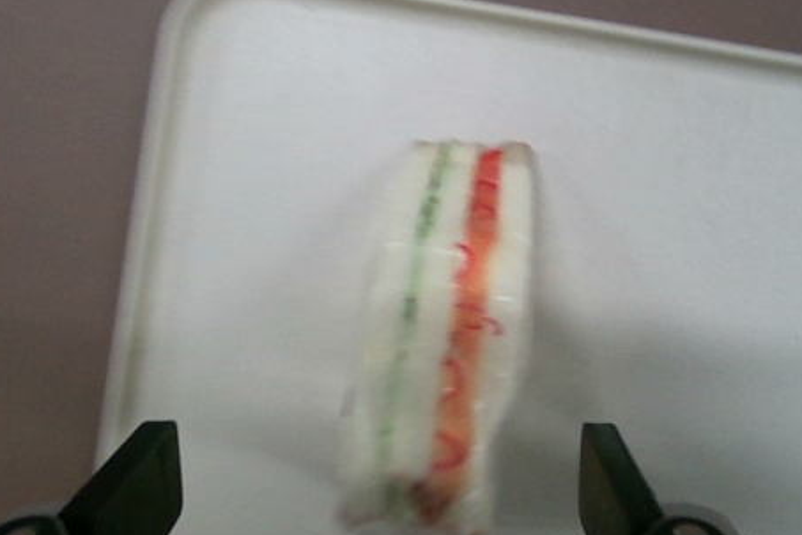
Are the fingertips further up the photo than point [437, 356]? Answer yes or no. No.
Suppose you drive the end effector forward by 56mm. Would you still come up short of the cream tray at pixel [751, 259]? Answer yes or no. yes
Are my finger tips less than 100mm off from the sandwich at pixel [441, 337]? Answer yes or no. yes
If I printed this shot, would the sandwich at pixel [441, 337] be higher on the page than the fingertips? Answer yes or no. Yes.
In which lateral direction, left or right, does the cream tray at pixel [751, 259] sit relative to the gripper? The side of the gripper that the cream tray at pixel [751, 259] is on is the right.
